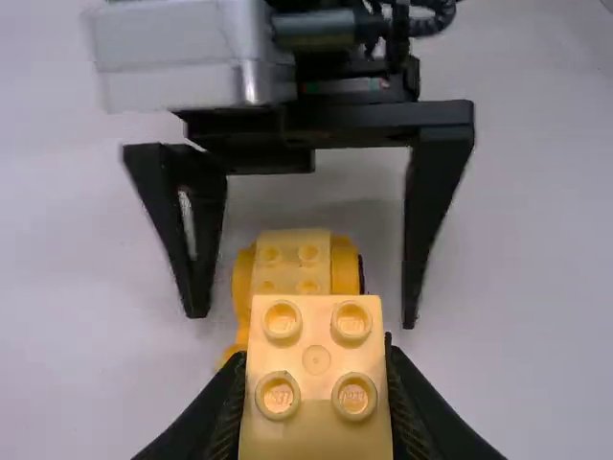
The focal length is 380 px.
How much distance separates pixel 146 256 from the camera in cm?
21.1

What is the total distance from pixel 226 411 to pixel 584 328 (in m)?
0.169

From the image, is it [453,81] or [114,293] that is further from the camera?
[453,81]

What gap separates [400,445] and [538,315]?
12.7 cm

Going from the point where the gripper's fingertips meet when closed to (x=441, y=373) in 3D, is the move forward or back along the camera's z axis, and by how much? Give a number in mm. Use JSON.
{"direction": "forward", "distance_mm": 67}

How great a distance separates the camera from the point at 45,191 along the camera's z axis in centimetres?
24.9

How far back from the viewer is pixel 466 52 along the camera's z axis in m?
0.292

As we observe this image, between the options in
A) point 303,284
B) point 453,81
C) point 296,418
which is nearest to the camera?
point 296,418

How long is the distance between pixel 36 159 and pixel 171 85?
25.1 centimetres

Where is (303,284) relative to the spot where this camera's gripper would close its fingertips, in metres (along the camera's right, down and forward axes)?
(-0.005, -0.015, 0.052)

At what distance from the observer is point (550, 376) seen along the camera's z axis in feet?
0.514

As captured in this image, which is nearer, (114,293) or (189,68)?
(189,68)

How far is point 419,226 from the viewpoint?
137 millimetres

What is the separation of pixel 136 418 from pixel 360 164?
0.180 meters

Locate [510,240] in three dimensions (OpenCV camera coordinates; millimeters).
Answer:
(103, 3, 195)

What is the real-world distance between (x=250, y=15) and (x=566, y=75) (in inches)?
10.96

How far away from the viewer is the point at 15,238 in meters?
0.229

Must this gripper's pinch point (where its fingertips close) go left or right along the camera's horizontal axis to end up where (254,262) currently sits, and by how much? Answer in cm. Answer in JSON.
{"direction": "left", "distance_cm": 2.6}

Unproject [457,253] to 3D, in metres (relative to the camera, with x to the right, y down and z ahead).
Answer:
(0.074, 0.010, 0.193)

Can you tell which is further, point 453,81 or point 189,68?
point 453,81

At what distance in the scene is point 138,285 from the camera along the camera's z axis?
0.201 m

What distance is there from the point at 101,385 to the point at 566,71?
1.154 feet

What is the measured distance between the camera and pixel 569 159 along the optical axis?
22.1 cm

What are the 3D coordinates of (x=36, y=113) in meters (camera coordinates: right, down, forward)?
(-0.227, -0.098, 0.302)

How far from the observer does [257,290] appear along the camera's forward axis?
0.147 m

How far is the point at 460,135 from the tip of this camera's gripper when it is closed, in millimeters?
89

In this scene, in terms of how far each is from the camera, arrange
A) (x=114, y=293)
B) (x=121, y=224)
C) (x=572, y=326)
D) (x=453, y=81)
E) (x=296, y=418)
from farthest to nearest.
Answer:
(x=453, y=81)
(x=121, y=224)
(x=114, y=293)
(x=572, y=326)
(x=296, y=418)
